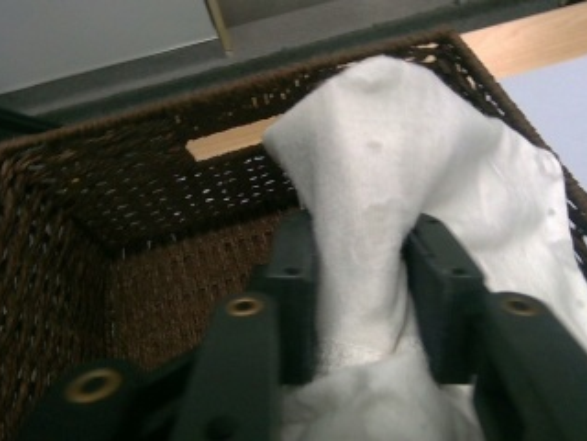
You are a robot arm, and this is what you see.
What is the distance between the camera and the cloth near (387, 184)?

9 cm

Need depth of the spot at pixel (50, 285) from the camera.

23 cm

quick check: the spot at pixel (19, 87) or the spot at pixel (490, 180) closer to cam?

the spot at pixel (490, 180)

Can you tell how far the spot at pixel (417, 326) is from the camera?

9 cm

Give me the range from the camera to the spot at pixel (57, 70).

130 cm

